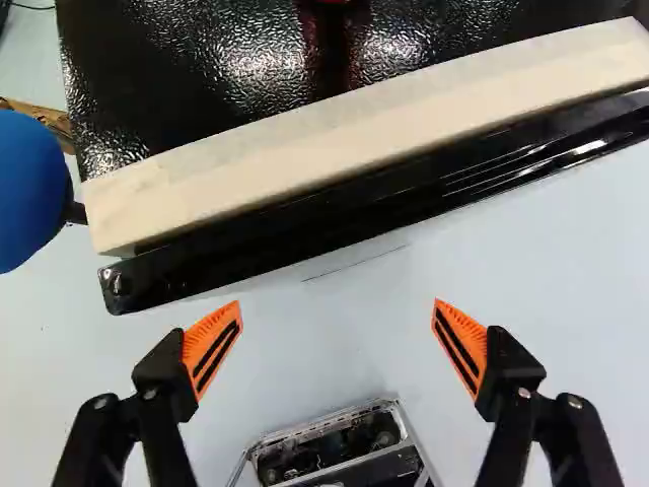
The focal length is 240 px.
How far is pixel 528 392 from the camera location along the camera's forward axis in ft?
0.346

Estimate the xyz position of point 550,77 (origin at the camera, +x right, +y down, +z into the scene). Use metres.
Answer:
(0.145, -0.117, 0.157)

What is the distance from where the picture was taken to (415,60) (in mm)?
164

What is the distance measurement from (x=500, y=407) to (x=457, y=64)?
200mm

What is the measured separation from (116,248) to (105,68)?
135 mm

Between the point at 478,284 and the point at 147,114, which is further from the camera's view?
the point at 478,284

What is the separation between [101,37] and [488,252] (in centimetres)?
111.1

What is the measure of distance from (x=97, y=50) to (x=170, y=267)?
6.90 inches

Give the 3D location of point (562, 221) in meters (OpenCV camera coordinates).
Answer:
(0.916, -0.126, 0.958)

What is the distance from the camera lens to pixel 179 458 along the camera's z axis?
8.2cm

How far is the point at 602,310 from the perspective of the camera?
36.43 inches

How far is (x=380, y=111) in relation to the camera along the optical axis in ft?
0.515

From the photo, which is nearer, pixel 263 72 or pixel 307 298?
pixel 263 72

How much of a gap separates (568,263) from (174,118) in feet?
4.271

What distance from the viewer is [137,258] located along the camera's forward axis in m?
0.156

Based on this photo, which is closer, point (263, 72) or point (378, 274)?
point (263, 72)

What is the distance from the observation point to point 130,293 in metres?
0.155

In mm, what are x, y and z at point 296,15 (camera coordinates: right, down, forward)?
(-27, -169, 170)

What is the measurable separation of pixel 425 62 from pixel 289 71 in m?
0.093

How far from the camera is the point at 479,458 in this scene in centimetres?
86.5

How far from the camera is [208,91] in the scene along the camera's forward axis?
16.6cm
